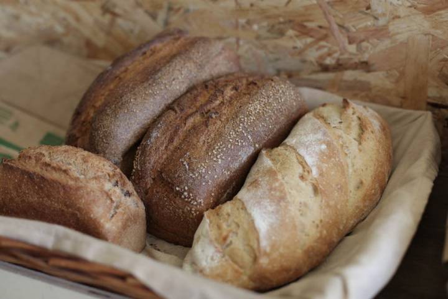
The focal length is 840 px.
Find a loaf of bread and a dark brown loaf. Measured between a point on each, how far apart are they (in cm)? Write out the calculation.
Loaf of bread: at (297, 201), depth: about 81.4 cm
Dark brown loaf: at (209, 148), depth: about 87.4 cm
Difference in the image plane: about 10.0 cm
Depth difference = 87.4 - 81.4 = 6.0 cm
Distance = sqrt(difference in the image plane^2 + depth difference^2) = sqrt(10.0^2 + 6.0^2) = 11.7 cm
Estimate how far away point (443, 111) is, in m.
0.971
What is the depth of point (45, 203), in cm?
83.6
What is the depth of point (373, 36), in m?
0.972
